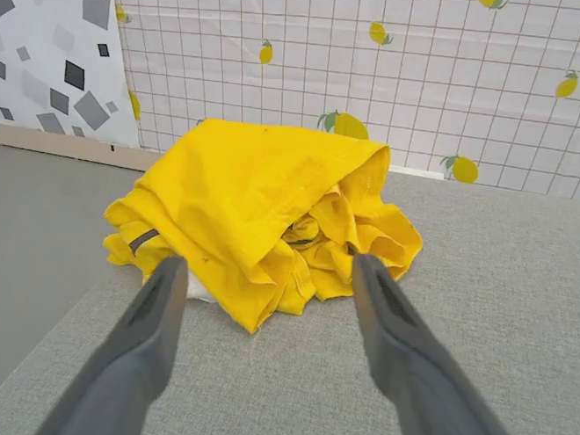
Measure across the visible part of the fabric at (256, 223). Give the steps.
True span ~ 16.0 cm
Edges: (218, 120), (289, 313)
Span in the image = sqrt((289 - 218)**2 + (313 - 120)**2) = 206 px
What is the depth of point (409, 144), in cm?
96.1
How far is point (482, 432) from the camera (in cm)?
7.5
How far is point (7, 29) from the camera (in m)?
1.14
